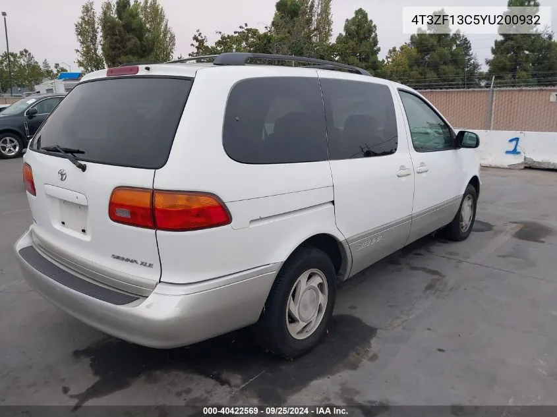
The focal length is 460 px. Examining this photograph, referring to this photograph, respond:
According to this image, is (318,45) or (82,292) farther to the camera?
(318,45)

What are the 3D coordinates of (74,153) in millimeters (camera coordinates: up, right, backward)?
(328, -1206, -2711)

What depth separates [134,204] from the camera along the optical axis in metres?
2.31

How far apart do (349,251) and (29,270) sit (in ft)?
6.99

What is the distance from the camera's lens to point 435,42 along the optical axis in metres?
32.8

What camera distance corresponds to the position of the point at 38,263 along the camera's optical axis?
294 centimetres

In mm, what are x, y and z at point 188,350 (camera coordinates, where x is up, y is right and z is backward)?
(-962, -609, -3107)

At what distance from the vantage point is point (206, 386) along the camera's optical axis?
2715 millimetres

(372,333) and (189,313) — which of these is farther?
(372,333)

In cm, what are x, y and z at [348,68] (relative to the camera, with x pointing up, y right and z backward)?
(114, 57, -375)

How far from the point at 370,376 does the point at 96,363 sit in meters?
1.74

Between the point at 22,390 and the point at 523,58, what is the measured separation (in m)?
32.7

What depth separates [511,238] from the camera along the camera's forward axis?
5633 millimetres

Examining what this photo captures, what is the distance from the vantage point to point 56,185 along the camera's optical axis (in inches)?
108

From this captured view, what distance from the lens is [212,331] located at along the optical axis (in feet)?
8.08

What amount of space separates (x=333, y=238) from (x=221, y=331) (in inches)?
40.5

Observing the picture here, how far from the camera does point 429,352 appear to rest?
10.1 feet

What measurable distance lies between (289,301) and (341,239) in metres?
0.59

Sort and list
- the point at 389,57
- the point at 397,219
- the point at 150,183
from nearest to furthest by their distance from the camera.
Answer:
1. the point at 150,183
2. the point at 397,219
3. the point at 389,57

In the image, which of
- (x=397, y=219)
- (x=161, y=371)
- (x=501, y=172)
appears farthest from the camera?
(x=501, y=172)

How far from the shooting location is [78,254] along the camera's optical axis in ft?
8.75

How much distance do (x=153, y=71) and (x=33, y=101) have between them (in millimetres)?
11966

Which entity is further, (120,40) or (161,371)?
(120,40)
